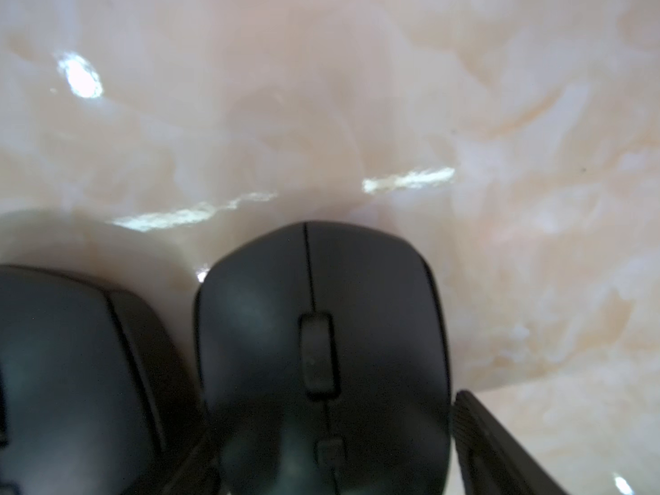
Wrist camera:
the black mouse at (324, 460) lateral offset (cm; use signs: + is left): +0.5
distance from camera to the black mouse at (324, 460) (cm): 6.4
